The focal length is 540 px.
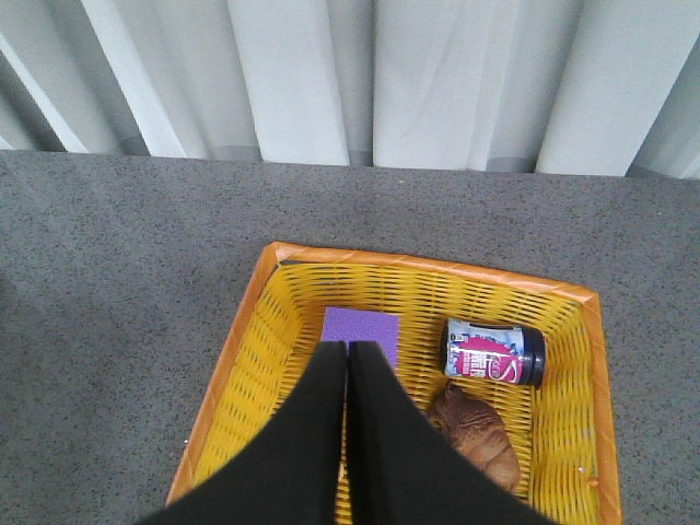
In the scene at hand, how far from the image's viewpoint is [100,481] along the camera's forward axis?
1.428ft

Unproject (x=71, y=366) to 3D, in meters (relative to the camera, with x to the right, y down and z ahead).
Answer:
(-0.248, 0.106, 0.491)

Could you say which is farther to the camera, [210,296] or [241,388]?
[210,296]

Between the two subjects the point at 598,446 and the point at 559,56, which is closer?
the point at 598,446

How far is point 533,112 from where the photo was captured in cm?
56.4

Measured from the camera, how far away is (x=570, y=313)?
0.450 metres

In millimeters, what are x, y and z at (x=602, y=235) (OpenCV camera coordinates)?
(259, -14, 548)

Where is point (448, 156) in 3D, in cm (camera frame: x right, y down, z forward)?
(11.2, -10.1, 58.7)

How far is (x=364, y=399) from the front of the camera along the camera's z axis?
87mm

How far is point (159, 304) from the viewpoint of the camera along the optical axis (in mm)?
523

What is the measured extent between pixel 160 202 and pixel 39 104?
0.161 m

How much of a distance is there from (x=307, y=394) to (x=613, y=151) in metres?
0.560

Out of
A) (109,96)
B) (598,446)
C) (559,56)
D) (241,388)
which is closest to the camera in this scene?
(598,446)

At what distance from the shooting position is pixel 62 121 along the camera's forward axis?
59.9cm

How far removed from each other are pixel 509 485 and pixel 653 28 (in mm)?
374

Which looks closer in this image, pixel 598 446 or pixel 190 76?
pixel 598 446

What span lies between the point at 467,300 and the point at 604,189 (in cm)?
23.0

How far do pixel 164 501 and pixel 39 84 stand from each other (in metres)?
0.422

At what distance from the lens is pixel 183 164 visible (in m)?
0.625

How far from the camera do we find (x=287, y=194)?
0.593m

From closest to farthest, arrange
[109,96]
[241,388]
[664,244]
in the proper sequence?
1. [241,388]
2. [664,244]
3. [109,96]

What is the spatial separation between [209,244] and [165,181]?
0.353 feet

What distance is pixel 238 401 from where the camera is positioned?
0.414 meters
